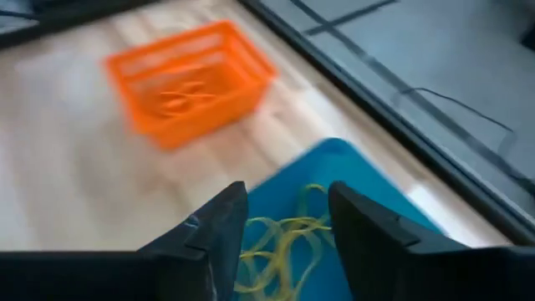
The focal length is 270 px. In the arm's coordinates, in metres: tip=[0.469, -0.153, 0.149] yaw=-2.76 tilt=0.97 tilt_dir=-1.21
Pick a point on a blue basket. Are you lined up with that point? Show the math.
Blue basket: at (333, 163)
Going straight down, the gripper lands at: (273, 269)
Offset right in the picture ≈ 0.053 m
Offset up in the picture ≈ 0.083 m
Picture right, in the arm's axes = (cos(yaw), sin(yaw)) = (cos(-2.76), sin(-2.76)) = (-0.928, -0.372)
Picture up, in the arm's axes = (-sin(yaw), cos(yaw)) = (0.372, -0.928)
Move = offset right × picture right + offset up × picture up = 0.053 × (-0.928, -0.372) + 0.083 × (0.372, -0.928) = (-0.018, -0.097) m
Target = tip + move = (0.469, -0.153) + (-0.018, -0.097) = (0.451, -0.250) m
Distance to move = √((-0.018)² + (-0.097)²) = 0.099 m
Lined up (within 0.02 m)? 0.099 ≥ 0.02, so no
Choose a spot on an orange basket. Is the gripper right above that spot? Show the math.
Orange basket: at (192, 79)
Going straight down, the gripper lands at: (273, 269)
Offset right in the picture ≈ -0.099 m
Offset up in the picture ≈ 0.220 m
Picture right, in the arm's axes = (cos(yaw), sin(yaw)) = (cos(-2.76), sin(-2.76)) = (-0.928, -0.372)
Picture up, in the arm's axes = (-sin(yaw), cos(yaw)) = (0.372, -0.928)
Move = offset right × picture right + offset up × picture up = -0.099 × (-0.928, -0.372) + 0.220 × (0.372, -0.928) = (0.174, -0.167) m
Target = tip + move = (0.469, -0.153) + (0.174, -0.167) = (0.643, -0.320) m
Distance to move = √(0.174² + (-0.167)²) = 0.241 m
Lined up (within 0.02 m)? 0.241 ≥ 0.02, so no
